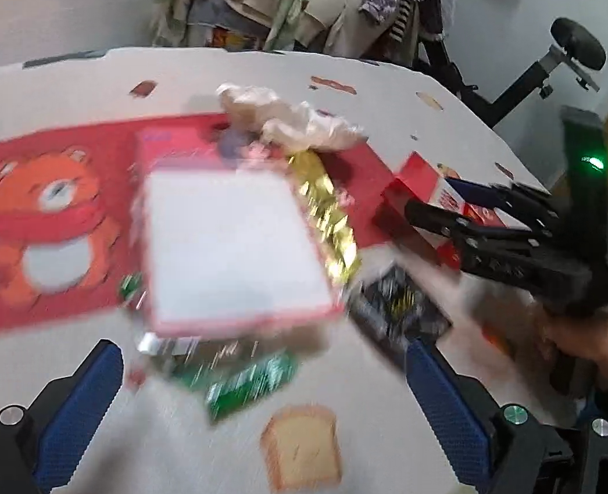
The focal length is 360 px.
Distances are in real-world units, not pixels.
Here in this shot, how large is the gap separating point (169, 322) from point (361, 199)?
0.651 ft

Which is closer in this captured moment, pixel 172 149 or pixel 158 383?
pixel 158 383

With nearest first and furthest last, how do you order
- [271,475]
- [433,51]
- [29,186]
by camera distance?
[271,475], [29,186], [433,51]

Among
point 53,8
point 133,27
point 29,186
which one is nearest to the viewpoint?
point 29,186

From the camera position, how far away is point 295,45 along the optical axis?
0.665 meters

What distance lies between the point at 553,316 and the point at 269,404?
21.3 centimetres

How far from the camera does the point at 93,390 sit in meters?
0.083

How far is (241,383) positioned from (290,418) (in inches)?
1.27

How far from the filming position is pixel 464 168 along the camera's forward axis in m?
0.409

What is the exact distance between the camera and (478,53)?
115.1cm

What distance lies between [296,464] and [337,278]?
10.2 cm

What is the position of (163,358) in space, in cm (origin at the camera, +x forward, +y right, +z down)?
(16.6, -7.1, 5.8)

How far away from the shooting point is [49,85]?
27.1 cm

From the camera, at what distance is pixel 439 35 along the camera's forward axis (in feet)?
2.648

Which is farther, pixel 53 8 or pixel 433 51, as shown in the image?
pixel 433 51

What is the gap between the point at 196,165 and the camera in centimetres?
21.2

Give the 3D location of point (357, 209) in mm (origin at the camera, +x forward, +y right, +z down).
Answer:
(288, 43, -30)

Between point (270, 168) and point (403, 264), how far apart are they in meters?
0.123

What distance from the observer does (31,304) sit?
6.04 inches

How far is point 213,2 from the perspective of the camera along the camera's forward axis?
0.694m

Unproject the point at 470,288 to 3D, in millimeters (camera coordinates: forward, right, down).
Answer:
(277, 140, 35)

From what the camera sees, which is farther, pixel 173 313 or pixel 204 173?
pixel 204 173

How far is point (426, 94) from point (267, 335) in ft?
1.675
